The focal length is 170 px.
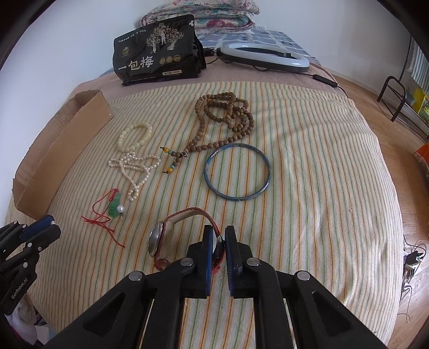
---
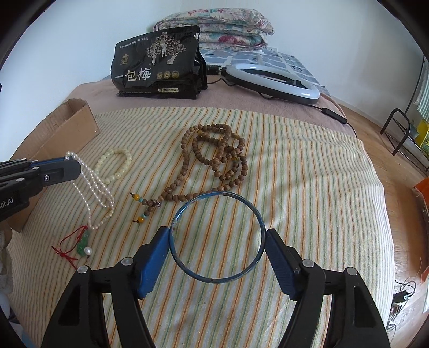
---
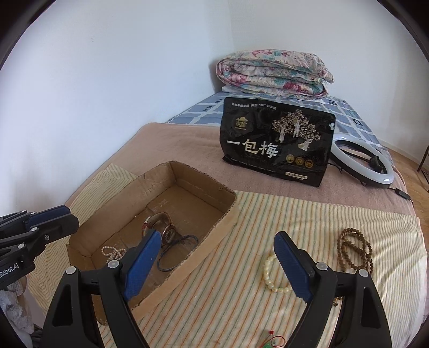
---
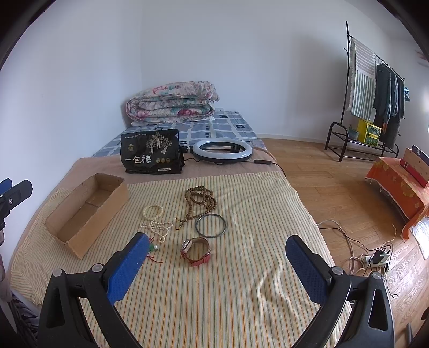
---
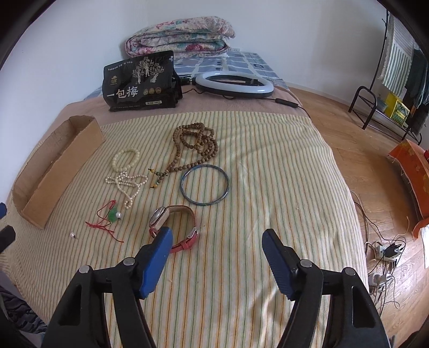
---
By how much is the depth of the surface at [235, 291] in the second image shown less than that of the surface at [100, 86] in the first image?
27.1 cm.
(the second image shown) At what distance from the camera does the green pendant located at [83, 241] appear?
Around 12.7 cm.
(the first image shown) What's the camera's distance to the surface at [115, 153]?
Around 20.1 cm.
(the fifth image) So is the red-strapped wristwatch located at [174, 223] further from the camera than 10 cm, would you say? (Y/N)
Y.
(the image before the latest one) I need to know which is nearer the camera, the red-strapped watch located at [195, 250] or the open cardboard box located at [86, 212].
The red-strapped watch.
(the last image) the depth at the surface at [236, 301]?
Around 14.7 cm.
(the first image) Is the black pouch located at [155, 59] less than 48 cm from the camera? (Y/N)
Y.
